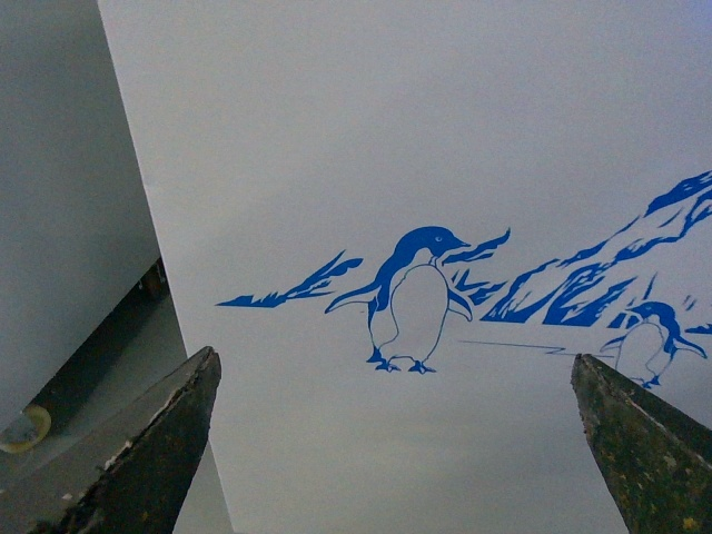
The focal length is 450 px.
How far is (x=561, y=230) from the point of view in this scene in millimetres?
262

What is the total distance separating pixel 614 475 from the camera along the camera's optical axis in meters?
0.086

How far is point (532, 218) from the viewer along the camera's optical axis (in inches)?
10.22

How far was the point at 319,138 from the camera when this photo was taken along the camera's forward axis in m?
0.242

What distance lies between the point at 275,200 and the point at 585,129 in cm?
17.4

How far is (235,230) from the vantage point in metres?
0.277

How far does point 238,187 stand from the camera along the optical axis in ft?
0.867

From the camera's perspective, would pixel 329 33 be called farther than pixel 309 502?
No

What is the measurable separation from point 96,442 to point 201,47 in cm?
22.1

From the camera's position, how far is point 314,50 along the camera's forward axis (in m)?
0.221

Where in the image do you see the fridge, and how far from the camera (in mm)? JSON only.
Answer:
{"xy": [389, 132], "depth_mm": 237}

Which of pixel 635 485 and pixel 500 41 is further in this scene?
pixel 500 41

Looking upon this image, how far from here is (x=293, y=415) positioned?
1.178 ft

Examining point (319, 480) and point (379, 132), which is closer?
point (379, 132)

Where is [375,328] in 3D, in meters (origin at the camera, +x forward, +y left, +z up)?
(0.306, -0.013, -0.038)

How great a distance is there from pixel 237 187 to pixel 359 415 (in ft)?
0.653

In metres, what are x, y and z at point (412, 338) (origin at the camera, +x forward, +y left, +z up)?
(0.307, -0.039, -0.045)

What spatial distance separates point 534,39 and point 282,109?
0.433 feet
